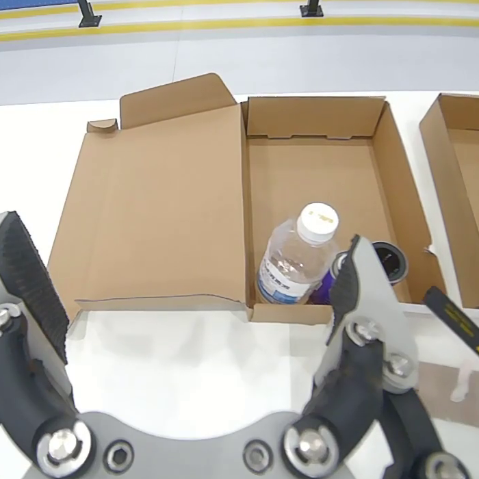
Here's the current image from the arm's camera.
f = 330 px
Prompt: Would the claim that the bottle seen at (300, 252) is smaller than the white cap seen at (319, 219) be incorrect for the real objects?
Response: yes

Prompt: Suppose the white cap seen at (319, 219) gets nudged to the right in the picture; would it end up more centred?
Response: no

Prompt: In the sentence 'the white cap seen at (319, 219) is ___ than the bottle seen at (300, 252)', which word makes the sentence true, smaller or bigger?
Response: smaller

